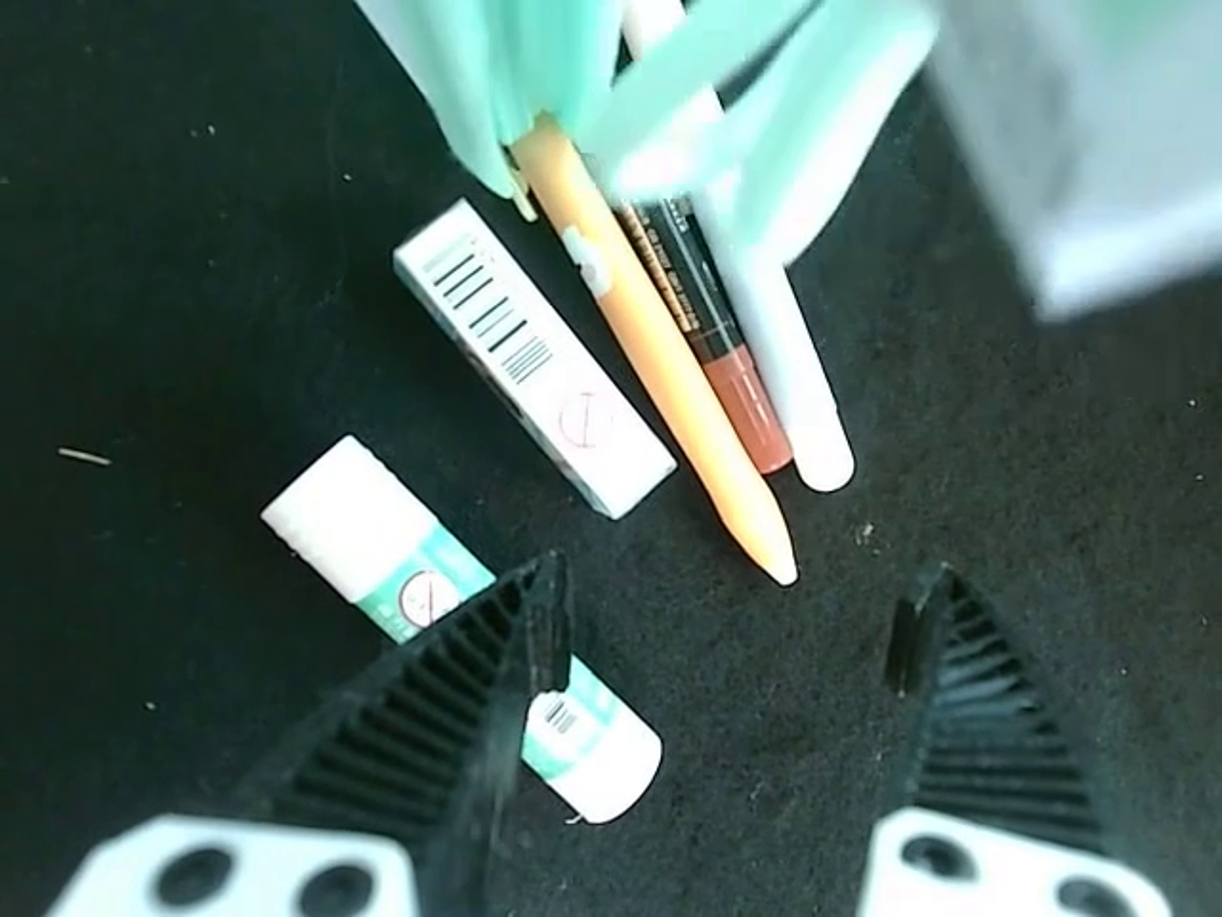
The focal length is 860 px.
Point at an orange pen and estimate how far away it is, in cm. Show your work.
Pixel: (659, 344)
Edges: (531, 132), (791, 583)
Apparent span = sqrt((791 - 531)**2 + (583 - 132)**2) = 521 px
Real span ~ 10.6 cm
Distance = focal length * real span / apparent span = 860 * 10.6 / 521 = 17.5 cm
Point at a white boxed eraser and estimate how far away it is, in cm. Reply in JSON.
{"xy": [537, 365], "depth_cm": 16.1}
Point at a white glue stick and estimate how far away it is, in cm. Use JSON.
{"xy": [359, 522], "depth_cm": 15.6}
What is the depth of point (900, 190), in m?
0.200
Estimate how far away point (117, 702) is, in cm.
15.4
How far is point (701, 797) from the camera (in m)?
0.186
